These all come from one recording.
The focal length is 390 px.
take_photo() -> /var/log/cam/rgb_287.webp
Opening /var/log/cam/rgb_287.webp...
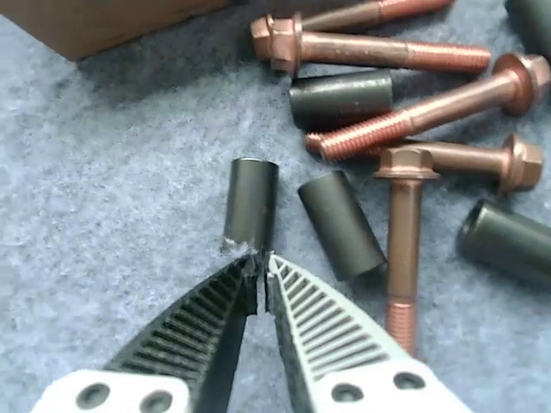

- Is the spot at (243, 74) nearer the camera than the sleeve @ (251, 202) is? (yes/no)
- No
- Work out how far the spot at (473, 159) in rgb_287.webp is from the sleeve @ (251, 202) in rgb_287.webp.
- Approx. 7.2 cm
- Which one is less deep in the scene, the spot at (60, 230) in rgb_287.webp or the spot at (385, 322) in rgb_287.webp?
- The spot at (385, 322) in rgb_287.webp
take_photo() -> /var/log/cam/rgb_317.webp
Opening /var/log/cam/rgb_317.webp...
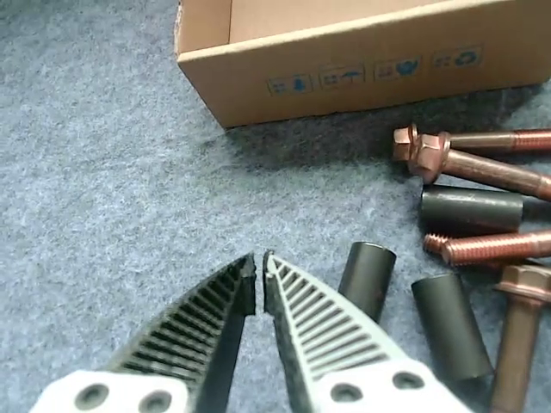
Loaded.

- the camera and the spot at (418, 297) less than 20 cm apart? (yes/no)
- Yes
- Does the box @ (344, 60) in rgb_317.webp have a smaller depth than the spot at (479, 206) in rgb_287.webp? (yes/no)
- No
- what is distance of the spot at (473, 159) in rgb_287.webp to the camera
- Approx. 12.2 cm
